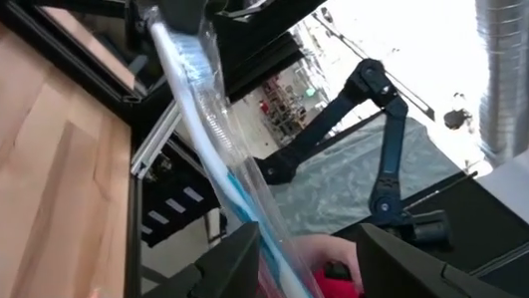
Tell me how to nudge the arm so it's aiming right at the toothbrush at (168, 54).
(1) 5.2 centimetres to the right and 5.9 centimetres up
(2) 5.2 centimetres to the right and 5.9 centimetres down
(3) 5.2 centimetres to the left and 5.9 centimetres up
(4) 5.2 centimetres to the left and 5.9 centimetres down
(3) 5.2 centimetres to the left and 5.9 centimetres up
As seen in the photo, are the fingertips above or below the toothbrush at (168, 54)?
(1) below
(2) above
(1) below
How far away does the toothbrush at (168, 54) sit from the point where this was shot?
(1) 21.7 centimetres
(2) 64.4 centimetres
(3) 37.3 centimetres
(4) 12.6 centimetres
(4) 12.6 centimetres
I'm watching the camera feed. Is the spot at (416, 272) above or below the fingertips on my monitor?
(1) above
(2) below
(2) below
